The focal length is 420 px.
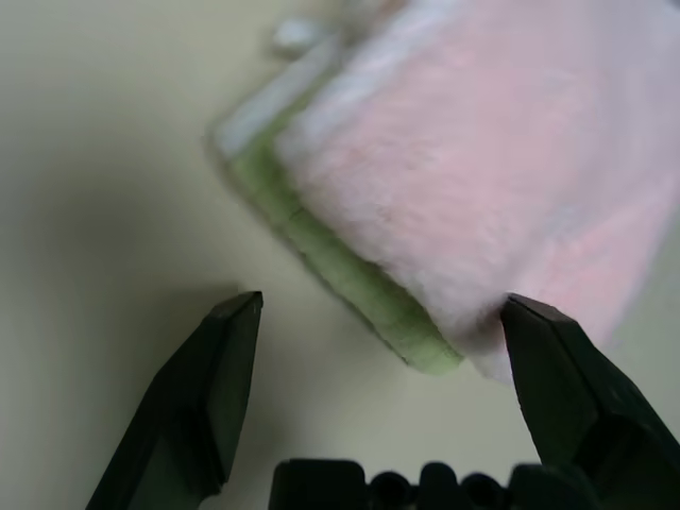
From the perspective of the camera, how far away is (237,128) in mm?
133

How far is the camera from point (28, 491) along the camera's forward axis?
108 millimetres

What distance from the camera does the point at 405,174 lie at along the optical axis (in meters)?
0.114

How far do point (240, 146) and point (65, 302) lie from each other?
0.069 meters

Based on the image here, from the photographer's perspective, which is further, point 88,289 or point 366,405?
point 366,405

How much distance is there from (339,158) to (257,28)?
0.076 metres

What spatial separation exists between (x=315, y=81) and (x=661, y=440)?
0.122 metres

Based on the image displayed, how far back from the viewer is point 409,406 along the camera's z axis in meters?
0.186

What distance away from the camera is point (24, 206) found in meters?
0.116

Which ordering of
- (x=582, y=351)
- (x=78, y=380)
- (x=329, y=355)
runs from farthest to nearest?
(x=329, y=355) → (x=78, y=380) → (x=582, y=351)

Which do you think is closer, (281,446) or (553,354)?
(553,354)

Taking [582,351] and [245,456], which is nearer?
[582,351]

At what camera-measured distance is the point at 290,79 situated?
133mm

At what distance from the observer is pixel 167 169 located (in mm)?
139

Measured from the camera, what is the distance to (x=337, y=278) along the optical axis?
6.03 inches

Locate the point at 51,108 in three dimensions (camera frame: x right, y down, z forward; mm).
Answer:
(-85, -44, 122)

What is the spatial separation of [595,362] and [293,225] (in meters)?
0.097

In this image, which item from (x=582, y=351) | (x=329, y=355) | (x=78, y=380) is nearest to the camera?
(x=582, y=351)

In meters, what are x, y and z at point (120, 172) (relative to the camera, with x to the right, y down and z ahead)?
(-0.069, -0.027, 0.131)

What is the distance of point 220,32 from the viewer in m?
0.147

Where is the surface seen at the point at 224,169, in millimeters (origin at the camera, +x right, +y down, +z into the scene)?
(-41, -32, 151)

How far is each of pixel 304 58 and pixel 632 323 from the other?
12.89 inches
